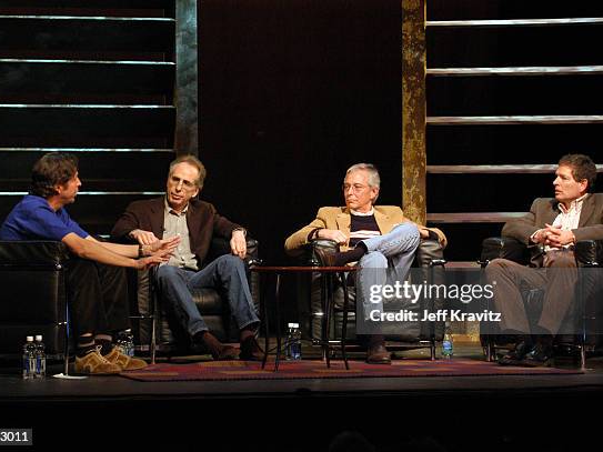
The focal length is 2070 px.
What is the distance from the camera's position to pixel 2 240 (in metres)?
9.59

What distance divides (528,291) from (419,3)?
10.1 feet

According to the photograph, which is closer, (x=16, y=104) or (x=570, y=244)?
(x=570, y=244)

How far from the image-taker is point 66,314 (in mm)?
9582

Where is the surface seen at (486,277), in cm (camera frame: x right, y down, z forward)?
(96, 26, 1070)

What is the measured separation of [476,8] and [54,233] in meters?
6.30

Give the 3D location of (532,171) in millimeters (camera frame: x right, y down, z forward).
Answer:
(1481, -349, 13250)

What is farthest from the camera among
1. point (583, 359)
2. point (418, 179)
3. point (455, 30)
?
point (455, 30)

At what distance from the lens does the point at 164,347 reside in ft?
35.0

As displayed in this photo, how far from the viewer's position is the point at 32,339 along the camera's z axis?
30.5 ft

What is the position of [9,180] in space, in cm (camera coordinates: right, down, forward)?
(-192, -30, 1361)

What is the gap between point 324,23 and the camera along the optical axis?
15.4 meters

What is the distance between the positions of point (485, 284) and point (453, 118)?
2.68m

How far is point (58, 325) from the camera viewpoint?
9419mm

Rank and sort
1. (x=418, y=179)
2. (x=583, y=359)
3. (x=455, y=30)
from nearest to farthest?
(x=583, y=359), (x=418, y=179), (x=455, y=30)

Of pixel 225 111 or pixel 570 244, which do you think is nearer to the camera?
pixel 570 244

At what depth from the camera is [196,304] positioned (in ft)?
35.1

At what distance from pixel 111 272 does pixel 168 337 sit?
0.62 metres

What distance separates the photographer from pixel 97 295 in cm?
977

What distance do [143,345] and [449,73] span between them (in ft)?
11.9

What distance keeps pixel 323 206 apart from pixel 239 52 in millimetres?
1302

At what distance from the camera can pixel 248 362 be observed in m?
10.4
